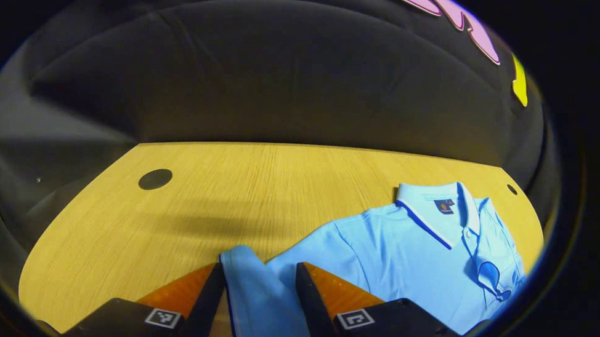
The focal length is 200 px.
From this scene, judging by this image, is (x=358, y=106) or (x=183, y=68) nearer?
(x=183, y=68)

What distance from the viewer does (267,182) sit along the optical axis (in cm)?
23.0

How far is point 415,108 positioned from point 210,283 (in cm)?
35.8

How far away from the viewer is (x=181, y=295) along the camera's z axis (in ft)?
0.23

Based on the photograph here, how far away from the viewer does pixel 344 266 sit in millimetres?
150

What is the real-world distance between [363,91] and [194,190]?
264 mm

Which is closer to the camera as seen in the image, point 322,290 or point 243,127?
point 322,290

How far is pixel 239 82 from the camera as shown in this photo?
8.85 inches

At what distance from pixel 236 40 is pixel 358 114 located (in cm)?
20.0

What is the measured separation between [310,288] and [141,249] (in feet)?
0.49

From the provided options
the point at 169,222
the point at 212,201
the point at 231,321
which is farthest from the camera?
the point at 212,201

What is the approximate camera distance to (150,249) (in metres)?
0.12

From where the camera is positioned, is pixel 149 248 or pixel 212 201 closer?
pixel 149 248

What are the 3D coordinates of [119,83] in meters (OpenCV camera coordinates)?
(-0.262, -0.160, 0.177)

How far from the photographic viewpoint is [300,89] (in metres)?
0.24

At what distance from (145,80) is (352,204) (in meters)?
0.34

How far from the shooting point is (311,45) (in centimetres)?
19.5

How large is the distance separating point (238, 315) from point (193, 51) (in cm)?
30.6

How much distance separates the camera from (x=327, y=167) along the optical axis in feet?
0.89

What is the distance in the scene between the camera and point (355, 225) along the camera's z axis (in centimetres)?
18.9

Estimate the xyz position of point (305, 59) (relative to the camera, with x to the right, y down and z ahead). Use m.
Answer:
(0.014, -0.152, 0.209)

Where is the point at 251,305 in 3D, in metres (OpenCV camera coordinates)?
(-0.027, 0.105, 0.100)

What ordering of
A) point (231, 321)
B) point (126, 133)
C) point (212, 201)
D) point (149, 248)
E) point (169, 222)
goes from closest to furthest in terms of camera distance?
point (231, 321) < point (149, 248) < point (169, 222) < point (212, 201) < point (126, 133)
